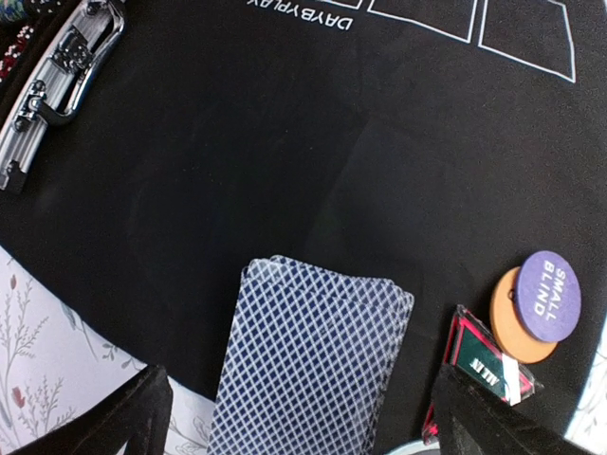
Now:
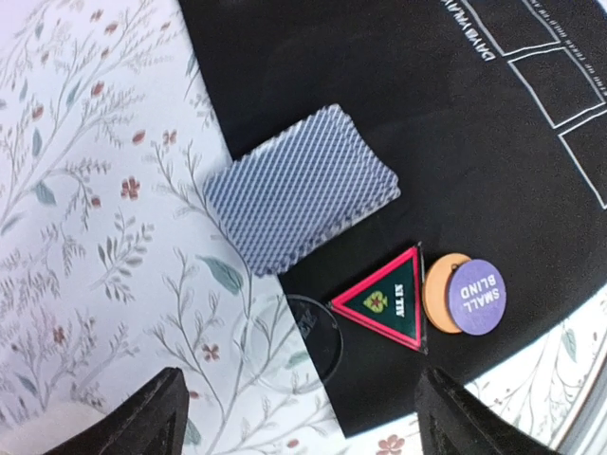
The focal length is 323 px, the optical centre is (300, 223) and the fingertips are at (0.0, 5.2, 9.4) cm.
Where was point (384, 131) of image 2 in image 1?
[324, 218]
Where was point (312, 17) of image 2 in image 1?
[134, 147]
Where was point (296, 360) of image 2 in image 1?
out of view
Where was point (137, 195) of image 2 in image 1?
out of view
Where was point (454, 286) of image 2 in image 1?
[527, 313]
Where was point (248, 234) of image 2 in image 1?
out of view
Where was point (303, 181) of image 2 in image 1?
[306, 371]
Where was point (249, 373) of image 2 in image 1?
out of view
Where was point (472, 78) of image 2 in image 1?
[354, 63]
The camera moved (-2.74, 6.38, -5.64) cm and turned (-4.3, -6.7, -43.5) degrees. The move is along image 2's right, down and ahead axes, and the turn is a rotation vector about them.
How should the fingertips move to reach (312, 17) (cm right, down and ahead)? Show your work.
In image 1: (134, 147)
Lens distortion: too large to triangulate
Depth ≈ 22.2 cm
Right of the camera ≈ 0.9 cm
Down from the camera ≈ -16.4 cm
From the fingertips = (right, down, depth) - fingertips = (0.9, -16.4, 22.2) - (0.0, 5.2, 9.4) = (0.9, -21.6, 12.8) cm
Between the fingers? no
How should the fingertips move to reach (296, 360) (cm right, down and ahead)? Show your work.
In image 1: out of view, so can't triangulate
Depth ≈ 18.3 cm
Right of the camera ≈ -0.3 cm
Down from the camera ≈ 8.2 cm
From the fingertips = (right, down, depth) - fingertips = (-0.3, 8.2, 18.3) - (0.0, 5.2, 9.4) = (-0.3, 3.0, 8.9) cm
Between the fingers? no
